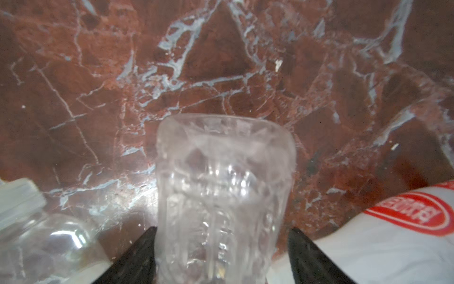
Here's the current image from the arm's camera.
From the end effector fingertips to the white bottle located at [399, 239] it is 105 millimetres.
